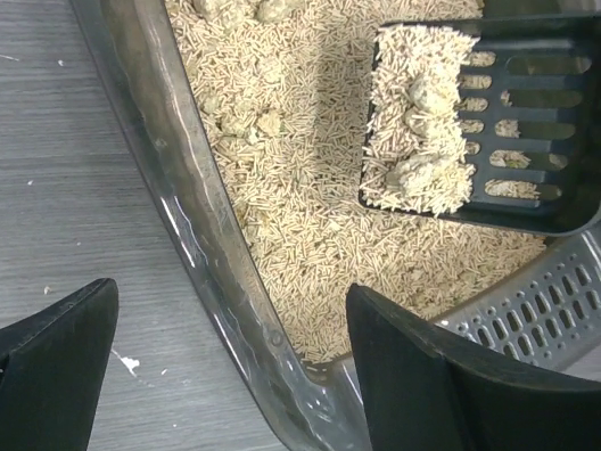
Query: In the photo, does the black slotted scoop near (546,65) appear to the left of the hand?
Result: no
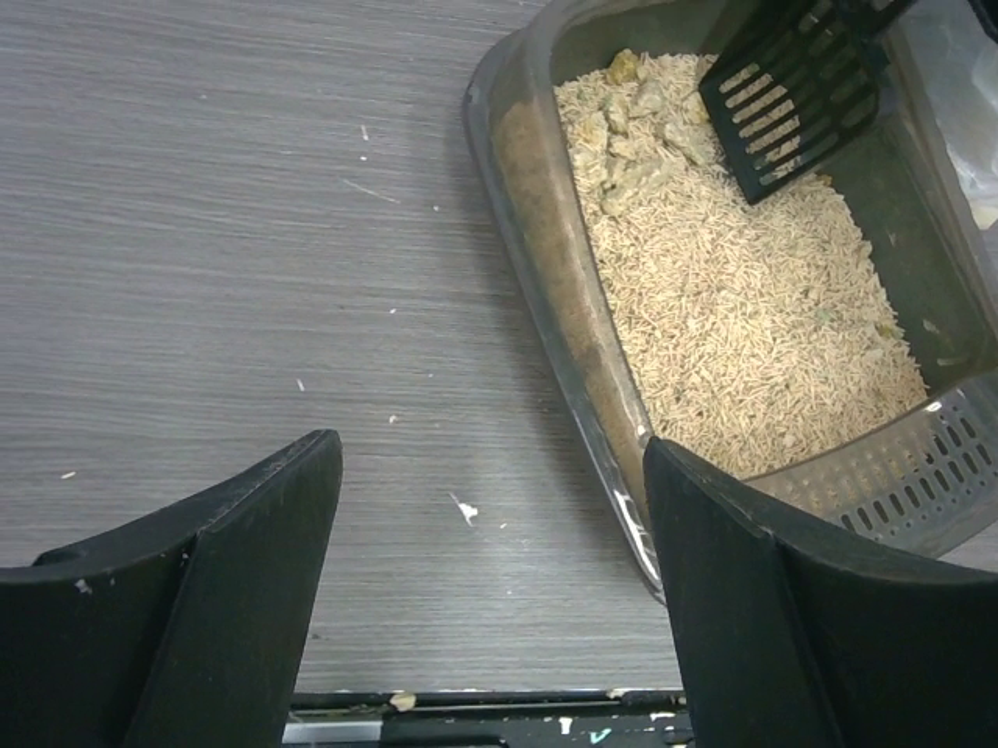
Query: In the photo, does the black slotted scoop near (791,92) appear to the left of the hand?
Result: no
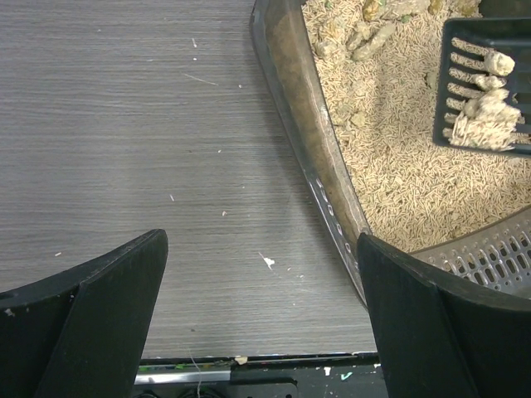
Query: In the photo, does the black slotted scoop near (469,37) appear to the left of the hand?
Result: no
